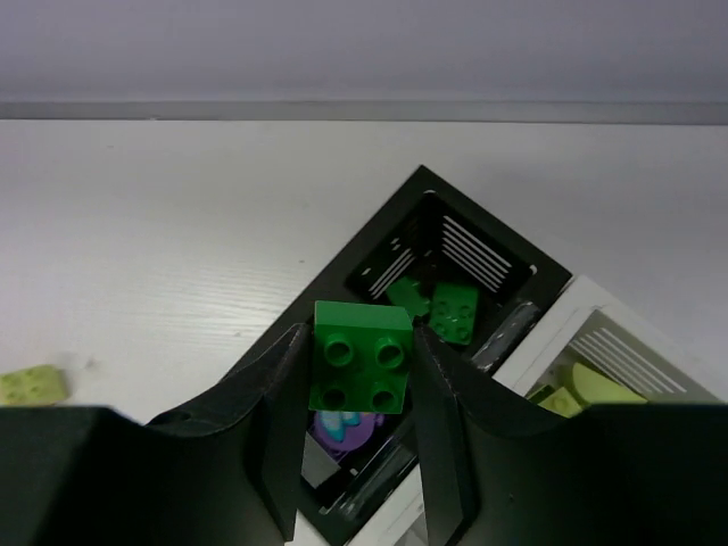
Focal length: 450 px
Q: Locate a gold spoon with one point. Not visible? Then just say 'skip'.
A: skip
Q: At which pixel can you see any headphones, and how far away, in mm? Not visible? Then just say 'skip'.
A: skip
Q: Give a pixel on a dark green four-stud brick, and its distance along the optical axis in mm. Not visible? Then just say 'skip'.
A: (x=361, y=356), 138 mm
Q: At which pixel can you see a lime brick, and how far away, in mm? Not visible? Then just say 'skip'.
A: (x=33, y=386), 372 mm
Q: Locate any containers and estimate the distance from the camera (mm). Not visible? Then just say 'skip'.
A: (x=381, y=222), 261 mm
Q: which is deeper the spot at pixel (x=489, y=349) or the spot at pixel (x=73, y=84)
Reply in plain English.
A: Given the spot at pixel (x=489, y=349) and the spot at pixel (x=73, y=84), the farther one from the lens is the spot at pixel (x=73, y=84).
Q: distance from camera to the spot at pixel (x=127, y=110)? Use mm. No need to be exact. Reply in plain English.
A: The range from the camera to the spot at pixel (x=127, y=110) is 494 mm.
